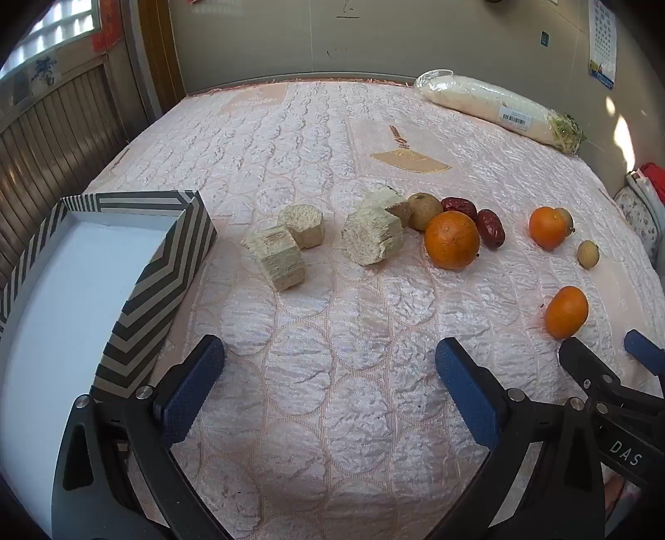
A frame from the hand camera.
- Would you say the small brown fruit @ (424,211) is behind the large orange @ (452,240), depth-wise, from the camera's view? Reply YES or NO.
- YES
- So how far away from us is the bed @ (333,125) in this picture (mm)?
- Maybe 256 millimeters.
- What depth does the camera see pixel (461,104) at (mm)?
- It's 293 millimeters away.
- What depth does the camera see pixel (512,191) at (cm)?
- 19 centimeters from the camera.
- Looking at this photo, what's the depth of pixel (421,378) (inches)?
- 4 inches from the camera.
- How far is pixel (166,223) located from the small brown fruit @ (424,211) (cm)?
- Best guess: 17 centimeters.
